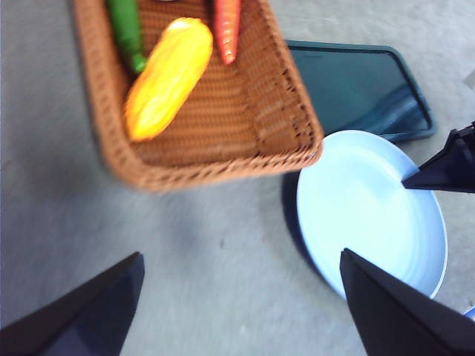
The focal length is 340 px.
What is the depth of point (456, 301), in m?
0.40
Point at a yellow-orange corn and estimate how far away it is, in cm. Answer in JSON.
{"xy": [179, 59], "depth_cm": 29.6}
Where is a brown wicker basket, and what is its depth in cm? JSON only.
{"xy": [246, 122], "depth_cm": 36.6}
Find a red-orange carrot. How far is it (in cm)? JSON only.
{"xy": [228, 42], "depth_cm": 36.7}
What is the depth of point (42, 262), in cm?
24.9
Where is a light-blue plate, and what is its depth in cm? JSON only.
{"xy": [355, 205], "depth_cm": 39.3}
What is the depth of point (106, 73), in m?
0.26
